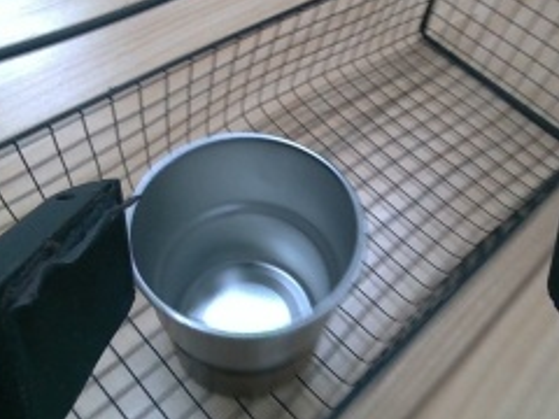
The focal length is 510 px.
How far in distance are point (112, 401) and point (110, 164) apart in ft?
0.416

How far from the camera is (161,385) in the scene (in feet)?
0.717

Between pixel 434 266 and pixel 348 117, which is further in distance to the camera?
pixel 348 117

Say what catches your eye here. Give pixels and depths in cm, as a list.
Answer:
- table (518, 401): 22.4 cm

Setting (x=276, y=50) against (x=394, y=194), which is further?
(x=276, y=50)

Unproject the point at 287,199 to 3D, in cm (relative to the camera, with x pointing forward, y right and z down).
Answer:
(21.7, 0.4, -0.4)

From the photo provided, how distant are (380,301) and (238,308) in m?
0.070

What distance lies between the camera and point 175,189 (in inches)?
7.93

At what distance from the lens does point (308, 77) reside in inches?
13.08

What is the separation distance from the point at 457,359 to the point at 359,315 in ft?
0.165

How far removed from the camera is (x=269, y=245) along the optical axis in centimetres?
23.3

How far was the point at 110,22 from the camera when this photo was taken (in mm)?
167

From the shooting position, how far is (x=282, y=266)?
236mm

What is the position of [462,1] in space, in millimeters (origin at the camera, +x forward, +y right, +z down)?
(397, 147, -167)

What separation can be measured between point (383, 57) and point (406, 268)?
16.7 cm

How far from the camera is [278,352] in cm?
17.3

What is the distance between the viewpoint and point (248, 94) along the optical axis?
0.990 ft

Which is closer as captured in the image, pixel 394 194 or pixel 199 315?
pixel 199 315
